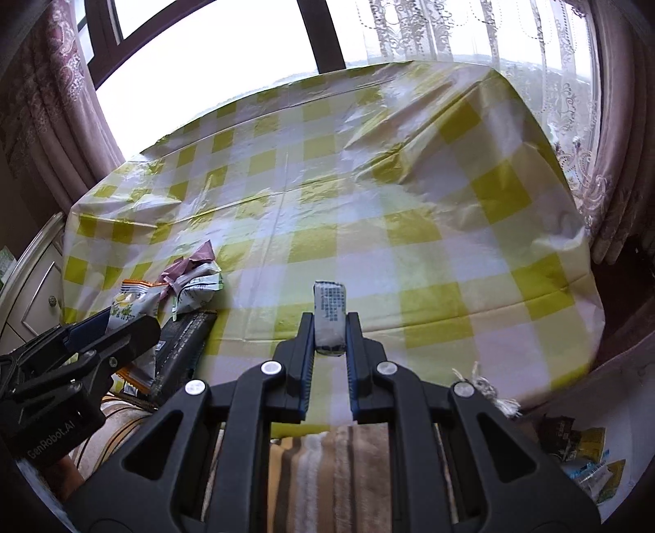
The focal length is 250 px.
pixel (540, 241) ↔ pixel (335, 472) distance (cm)	25
pixel (468, 442) to pixel (426, 297) dist (cm)	16
distance from camera to pixel (426, 297) (cm)	20
distance camera to pixel (468, 442) (cm)	4
depth reading for pixel (134, 199) (cm)	45
